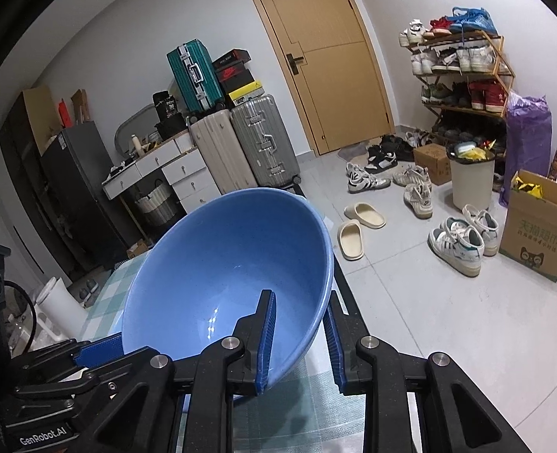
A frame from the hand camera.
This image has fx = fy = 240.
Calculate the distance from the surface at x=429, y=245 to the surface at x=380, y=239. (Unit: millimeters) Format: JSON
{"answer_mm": 282}
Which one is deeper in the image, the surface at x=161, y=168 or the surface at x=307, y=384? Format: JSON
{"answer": "surface at x=161, y=168"}
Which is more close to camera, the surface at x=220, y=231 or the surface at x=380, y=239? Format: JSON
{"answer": "surface at x=220, y=231"}
